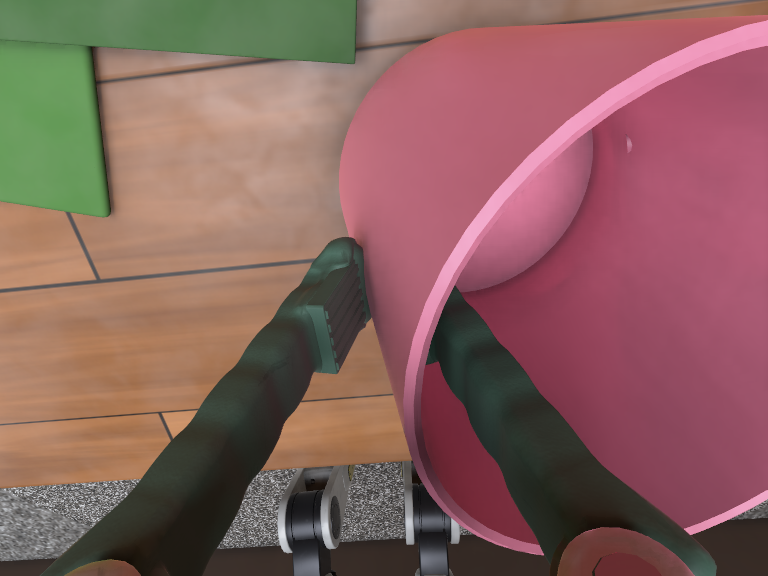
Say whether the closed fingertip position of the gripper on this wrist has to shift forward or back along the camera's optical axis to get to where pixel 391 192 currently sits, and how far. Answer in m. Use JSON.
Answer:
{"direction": "back", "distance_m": 0.038}

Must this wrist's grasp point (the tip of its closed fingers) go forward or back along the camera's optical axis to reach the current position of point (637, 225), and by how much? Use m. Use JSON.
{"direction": "forward", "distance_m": 0.059}

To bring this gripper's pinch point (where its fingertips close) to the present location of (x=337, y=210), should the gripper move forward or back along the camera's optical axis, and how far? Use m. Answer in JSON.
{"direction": "forward", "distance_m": 0.122}

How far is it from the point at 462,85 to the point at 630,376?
0.474 feet

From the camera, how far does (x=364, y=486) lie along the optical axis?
5.022 feet

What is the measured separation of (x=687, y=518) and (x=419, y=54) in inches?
7.90

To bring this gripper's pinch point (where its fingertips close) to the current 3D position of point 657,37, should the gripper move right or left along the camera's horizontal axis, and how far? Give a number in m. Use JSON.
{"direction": "right", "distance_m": 0.056}

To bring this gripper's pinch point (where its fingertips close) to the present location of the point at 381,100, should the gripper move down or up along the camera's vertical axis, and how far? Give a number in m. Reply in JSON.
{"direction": "up", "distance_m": 0.072}

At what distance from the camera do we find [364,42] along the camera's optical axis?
25.3 cm

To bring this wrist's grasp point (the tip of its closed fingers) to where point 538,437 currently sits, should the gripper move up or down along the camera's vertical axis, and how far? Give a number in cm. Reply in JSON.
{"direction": "down", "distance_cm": 3.3}

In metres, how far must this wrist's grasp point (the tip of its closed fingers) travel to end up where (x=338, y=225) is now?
0.134

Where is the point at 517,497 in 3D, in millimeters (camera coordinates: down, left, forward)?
(42, -27, 97)

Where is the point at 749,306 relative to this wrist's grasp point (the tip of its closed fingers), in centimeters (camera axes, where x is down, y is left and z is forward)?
(1.2, -13.9, 0.2)

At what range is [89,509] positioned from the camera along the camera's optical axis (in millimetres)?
1606

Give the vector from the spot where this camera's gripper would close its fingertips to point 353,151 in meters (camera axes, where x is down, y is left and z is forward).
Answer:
(-0.054, 0.010, 0.033)

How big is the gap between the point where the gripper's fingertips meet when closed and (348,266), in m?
0.022

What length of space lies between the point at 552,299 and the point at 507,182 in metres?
0.192

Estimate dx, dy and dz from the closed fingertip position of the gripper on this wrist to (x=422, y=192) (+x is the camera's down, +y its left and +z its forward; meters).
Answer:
(-0.018, -0.013, -0.060)

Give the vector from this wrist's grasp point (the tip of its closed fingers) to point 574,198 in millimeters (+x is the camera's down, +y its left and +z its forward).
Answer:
(-46, -113, 100)

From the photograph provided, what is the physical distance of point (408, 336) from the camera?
0.103m
